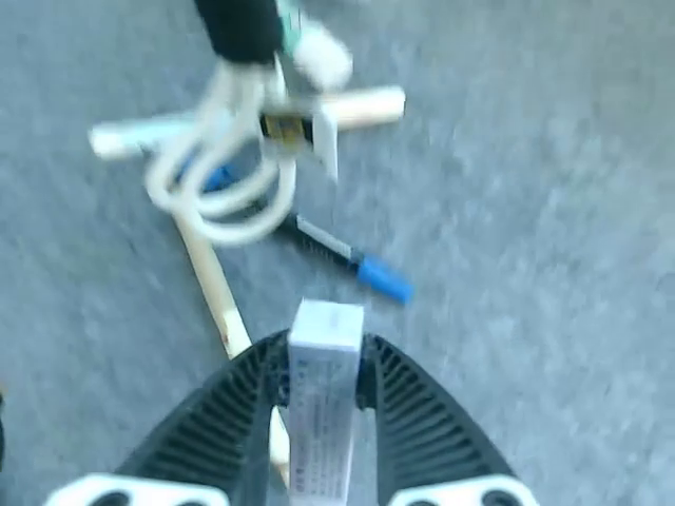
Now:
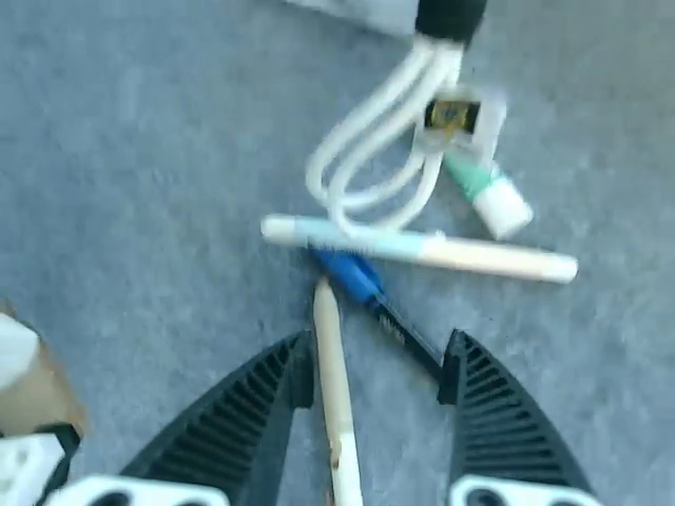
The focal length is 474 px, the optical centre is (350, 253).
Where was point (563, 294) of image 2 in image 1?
[404, 137]
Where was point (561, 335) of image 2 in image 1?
[408, 175]
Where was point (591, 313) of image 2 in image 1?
[431, 147]
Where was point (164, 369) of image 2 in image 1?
[49, 311]
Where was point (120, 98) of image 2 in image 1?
out of view
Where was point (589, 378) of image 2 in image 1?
[438, 205]
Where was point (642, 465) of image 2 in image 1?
[495, 264]
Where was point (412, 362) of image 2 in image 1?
[280, 237]
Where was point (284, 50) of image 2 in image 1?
out of view
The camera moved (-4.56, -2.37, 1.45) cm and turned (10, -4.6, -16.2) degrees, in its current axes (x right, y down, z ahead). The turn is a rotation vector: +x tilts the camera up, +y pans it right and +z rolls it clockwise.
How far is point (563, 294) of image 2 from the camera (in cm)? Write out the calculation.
Same point in image 1: (404, 137)
Lens distortion: small
With the camera's turn undone = (404, 137) rotated by (-10, 4.6, 16.2) degrees = (459, 244)
Disparity in x = 459 - 563 = -104 px
Pixels from centre = 459 - 350 = 109 px
Depth = (focal length × move right - pixels from centre × move ahead) / disparity = (474 × (-4.56) - 109 × 1.45) / (-104) = (-2161.44 - 158.05) / (-104) = -2319.49 / (-104) = 22.3 cm
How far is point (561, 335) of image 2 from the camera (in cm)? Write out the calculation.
Same point in image 1: (408, 175)
Lens distortion: small
With the camera's turn undone = (408, 175) rotated by (-10, 4.6, 16.2) degrees = (454, 282)
Disparity in x = 454 - 561 = -107 px
Pixels from centre = 454 - 350 = 104 px
Depth = (focal length × move right - pixels from centre × move ahead) / disparity = (474 × (-4.56) - 104 × 1.45) / (-107) = (-2161.44 - 150.8) / (-107) = -2312.24 / (-107) = 21.6 cm
